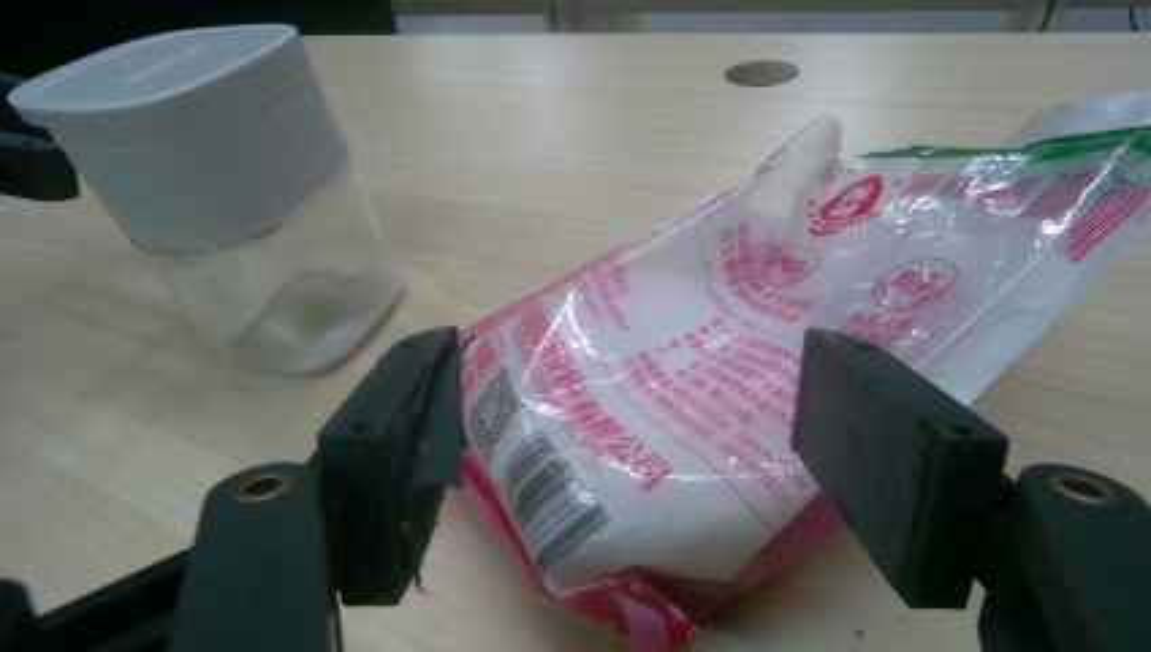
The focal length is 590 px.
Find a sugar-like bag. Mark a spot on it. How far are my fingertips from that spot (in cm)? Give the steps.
Where the fingertips would meet: pixel (620, 371), depth ≈ 11.2 cm
Sugar-like bag: pixel (734, 368), depth ≈ 14.9 cm
Forward = object depth - fingertip depth = 14.9 - 11.2 = 3.7 cm
Right of the fingertips ≈ 3.2 cm
Down from the fingertips ≈ 0.2 cm
Total distance = √(forward² + right² + down²) = √(3.7² + 3.2² + 0.2²) = 4.9 cm
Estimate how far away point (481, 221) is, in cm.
31.3
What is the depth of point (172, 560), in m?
0.063
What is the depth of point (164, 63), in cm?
21.2
